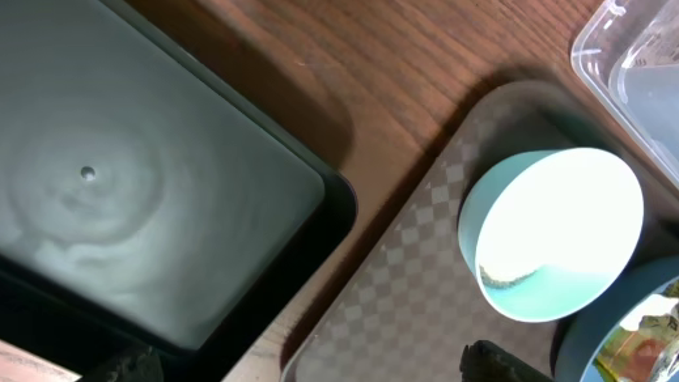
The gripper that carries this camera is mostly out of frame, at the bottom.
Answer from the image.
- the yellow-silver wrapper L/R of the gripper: right
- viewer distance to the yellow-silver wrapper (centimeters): 32.2
